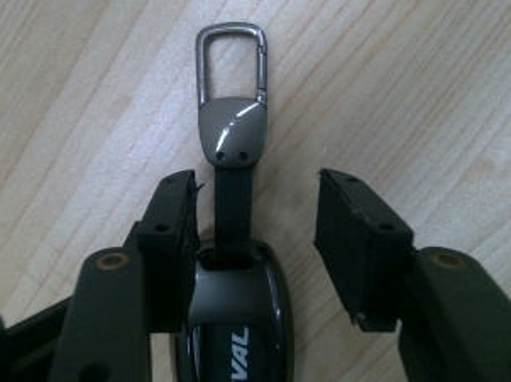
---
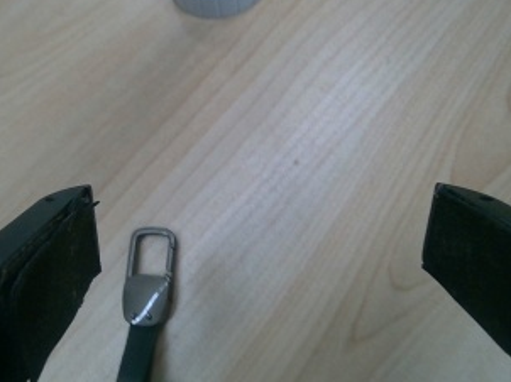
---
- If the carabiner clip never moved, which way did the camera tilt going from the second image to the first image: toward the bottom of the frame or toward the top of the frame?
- toward the bottom of the frame
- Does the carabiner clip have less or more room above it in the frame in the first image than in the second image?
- less
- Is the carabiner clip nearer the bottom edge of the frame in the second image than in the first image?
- yes
